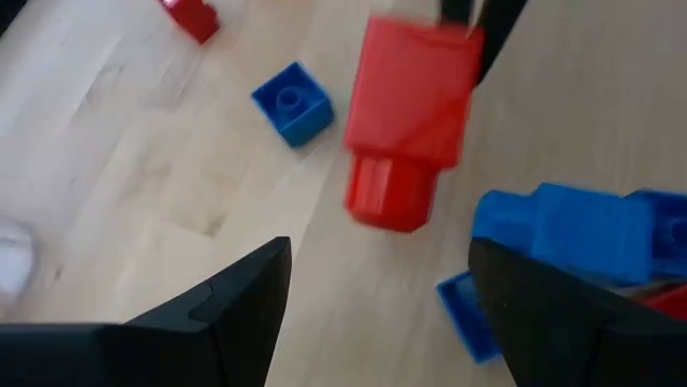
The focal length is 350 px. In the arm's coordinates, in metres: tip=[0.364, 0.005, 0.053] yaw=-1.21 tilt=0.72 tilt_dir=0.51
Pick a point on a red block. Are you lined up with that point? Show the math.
Red block: at (408, 118)
Spot straight below the gripper: (385, 281)
Error right in the picture ≈ 0.011 m
Error up in the picture ≈ 0.032 m
Picture right, in the arm's axes = (cos(yaw), sin(yaw)) = (cos(-1.21), sin(-1.21)) = (0.353, -0.936)
Picture up, in the arm's axes = (-sin(yaw), cos(yaw)) = (0.936, 0.353)
Move = error right × picture right + error up × picture up = 0.011 × (0.353, -0.936) + 0.032 × (0.936, 0.353) = (0.034, 0.001) m
Target = tip + move = (0.364, 0.005) + (0.034, 0.001) = (0.398, 0.006) m
Length of the move = √(0.034² + 0.001²) = 0.034 m
Lined up (within 0.02 m)? 0.034 ≥ 0.02, so no
